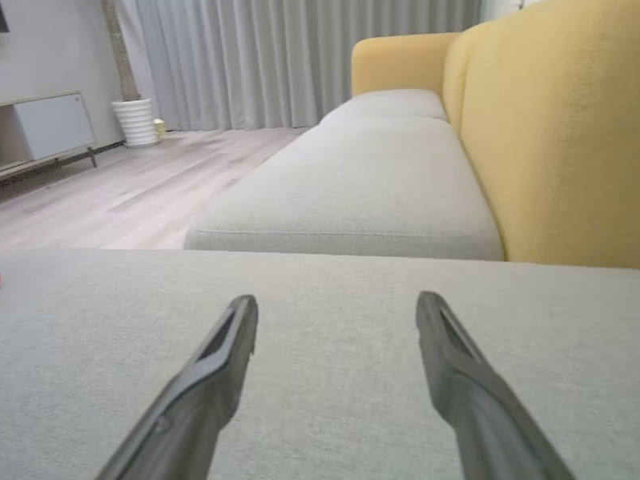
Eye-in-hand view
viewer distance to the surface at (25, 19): 271 centimeters
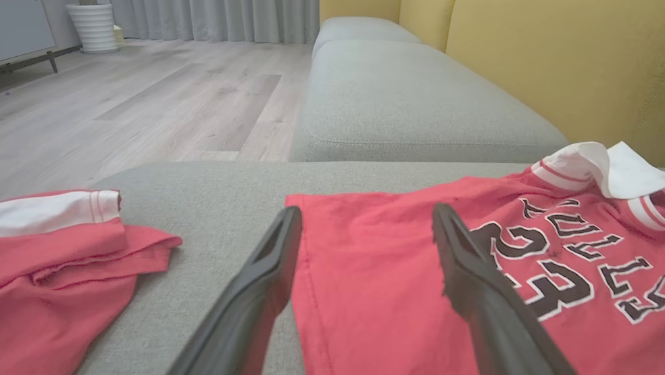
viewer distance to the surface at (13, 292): 20 centimeters
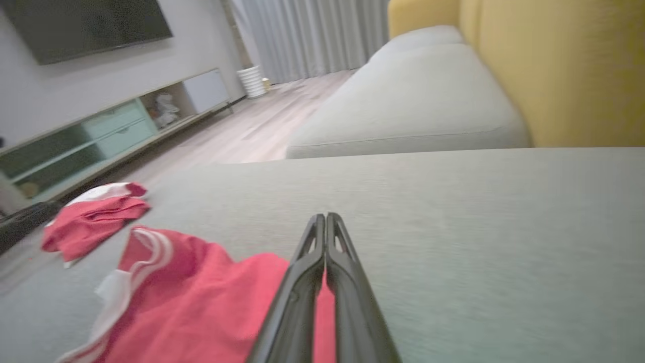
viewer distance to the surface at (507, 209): 23 centimeters
